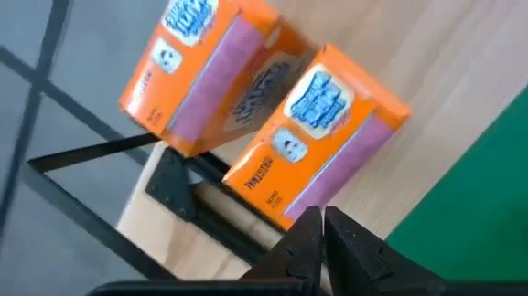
Judging from the image, the orange box located at (339, 115) is about 7 centimeters long.
A grasp on the orange box located at (339, 115) requires a jaw opening of about 4 centimeters.
Relative to the camera, the orange box located at (339, 115) sits at a depth of 11 centimeters.
